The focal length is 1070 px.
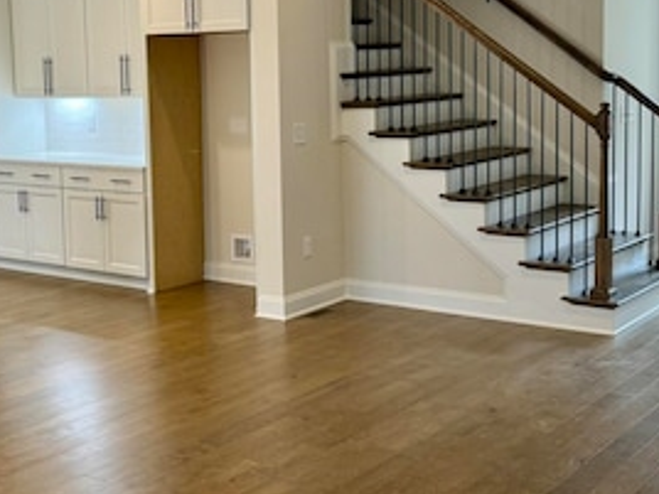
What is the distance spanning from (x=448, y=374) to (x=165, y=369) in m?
1.40

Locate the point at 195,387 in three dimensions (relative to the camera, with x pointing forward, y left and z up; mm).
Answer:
(5130, 648, -668)

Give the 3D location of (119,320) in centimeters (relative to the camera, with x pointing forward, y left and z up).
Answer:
(648, 129, -45)

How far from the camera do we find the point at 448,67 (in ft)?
24.4

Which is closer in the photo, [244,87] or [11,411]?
[11,411]

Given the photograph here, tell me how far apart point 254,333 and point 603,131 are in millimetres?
2227

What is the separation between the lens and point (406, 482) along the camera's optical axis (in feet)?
13.2

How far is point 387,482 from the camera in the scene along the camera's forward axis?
4029 millimetres

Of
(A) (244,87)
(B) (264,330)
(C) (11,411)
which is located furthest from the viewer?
(A) (244,87)

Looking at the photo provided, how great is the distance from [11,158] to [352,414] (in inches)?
170

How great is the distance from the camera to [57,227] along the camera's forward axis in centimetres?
770

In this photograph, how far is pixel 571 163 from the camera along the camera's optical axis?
281 inches

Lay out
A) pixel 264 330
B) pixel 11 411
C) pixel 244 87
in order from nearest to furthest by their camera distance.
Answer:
pixel 11 411
pixel 264 330
pixel 244 87

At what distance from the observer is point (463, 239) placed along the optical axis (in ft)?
21.1

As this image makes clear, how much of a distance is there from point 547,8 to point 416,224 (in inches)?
67.7

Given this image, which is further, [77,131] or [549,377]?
[77,131]

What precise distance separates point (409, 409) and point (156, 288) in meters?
2.93

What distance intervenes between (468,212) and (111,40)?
9.36ft

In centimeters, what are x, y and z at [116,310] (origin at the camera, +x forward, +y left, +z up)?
(674, 136, -41)

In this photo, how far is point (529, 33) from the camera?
23.3 ft

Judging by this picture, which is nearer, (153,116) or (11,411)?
(11,411)

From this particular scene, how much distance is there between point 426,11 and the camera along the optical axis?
24.2 feet

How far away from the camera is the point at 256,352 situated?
226 inches
